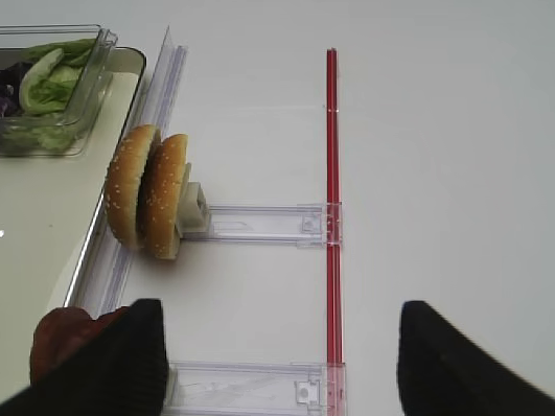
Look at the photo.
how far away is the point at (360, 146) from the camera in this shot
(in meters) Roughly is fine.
Its depth is about 0.45 m.

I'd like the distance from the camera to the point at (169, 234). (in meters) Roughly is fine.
I'd say 0.34 m.

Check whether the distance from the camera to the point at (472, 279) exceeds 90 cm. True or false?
false

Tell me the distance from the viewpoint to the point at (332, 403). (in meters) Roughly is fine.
About 0.32 m.

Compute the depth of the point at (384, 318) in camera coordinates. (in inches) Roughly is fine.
Looks like 14 in.

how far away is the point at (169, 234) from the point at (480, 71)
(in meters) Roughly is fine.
It comes to 0.34 m.

